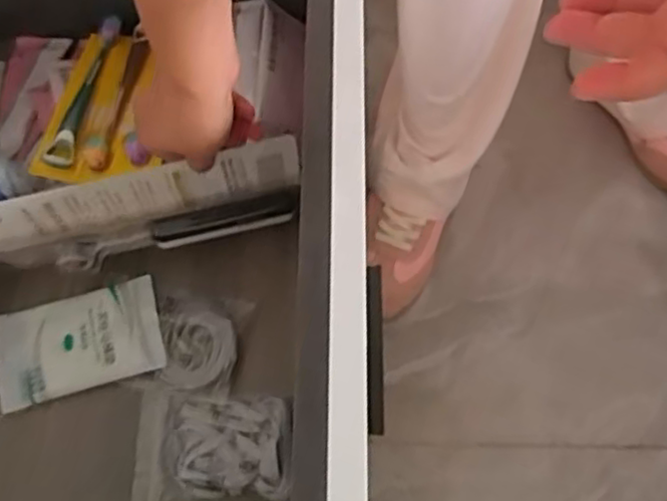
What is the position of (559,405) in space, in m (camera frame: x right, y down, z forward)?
(0.210, 0.144, 0.612)

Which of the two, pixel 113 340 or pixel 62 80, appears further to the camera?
pixel 62 80

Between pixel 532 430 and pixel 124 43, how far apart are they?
0.498m

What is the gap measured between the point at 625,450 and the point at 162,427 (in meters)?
0.401

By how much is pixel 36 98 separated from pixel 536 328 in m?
0.504

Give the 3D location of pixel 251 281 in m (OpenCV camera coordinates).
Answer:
(-0.066, 0.025, 0.533)

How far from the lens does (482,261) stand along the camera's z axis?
682 mm

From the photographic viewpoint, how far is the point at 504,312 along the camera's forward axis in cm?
66.1

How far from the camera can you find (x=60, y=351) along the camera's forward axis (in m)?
0.500

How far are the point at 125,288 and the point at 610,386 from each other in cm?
44.2

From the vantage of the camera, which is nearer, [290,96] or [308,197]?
[308,197]

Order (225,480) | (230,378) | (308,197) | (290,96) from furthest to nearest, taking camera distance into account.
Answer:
(290,96) → (230,378) → (225,480) → (308,197)

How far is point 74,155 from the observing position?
501 millimetres

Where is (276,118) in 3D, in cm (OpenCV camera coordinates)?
(-4.4, -10.1, 52.6)

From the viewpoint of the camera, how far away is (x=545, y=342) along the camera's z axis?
64.3 cm

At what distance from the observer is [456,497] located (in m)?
0.590

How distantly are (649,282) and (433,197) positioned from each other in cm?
24.2

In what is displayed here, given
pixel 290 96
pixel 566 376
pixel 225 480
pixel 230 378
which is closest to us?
pixel 225 480

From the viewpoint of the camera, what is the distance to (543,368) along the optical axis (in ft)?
2.070

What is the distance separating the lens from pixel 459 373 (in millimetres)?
638

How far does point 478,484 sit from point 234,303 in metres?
0.277

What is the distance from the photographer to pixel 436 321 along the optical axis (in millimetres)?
663
